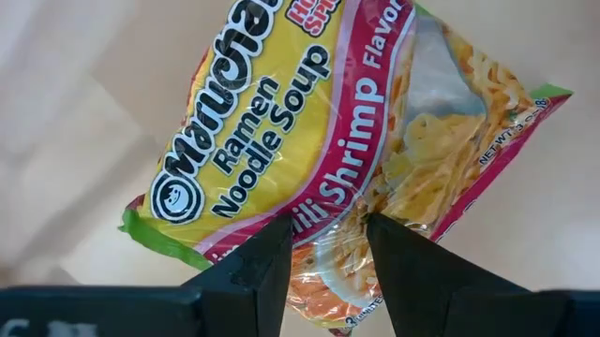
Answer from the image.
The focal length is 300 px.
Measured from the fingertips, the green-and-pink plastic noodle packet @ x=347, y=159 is 2.5cm away.
